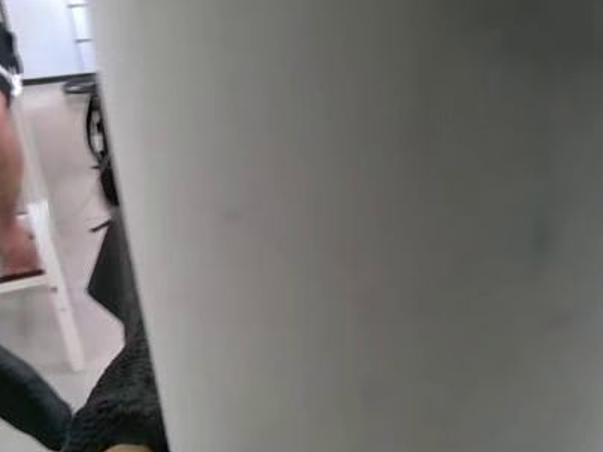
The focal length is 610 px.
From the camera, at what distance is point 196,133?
0.051 metres

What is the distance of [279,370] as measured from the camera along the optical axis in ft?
0.185

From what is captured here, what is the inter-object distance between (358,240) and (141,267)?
0.024 meters

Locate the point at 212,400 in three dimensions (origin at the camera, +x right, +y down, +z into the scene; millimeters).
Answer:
(-9, 18, 61)

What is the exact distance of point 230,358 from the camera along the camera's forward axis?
58mm

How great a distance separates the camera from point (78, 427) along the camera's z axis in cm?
6.9

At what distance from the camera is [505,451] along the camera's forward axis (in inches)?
2.30

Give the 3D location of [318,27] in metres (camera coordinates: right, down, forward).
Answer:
(0.001, -0.015, 0.045)

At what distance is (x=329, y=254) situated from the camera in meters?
0.051

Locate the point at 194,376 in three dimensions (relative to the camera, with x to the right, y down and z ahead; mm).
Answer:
(-11, 15, 61)

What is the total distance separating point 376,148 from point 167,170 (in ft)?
0.062

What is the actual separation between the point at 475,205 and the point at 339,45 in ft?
0.054

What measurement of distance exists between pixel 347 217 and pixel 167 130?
0.017 m

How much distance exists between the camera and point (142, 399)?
0.229 ft

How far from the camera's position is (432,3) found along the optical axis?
1.72 inches

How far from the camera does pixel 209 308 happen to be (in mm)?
57

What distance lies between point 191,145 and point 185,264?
0.012m
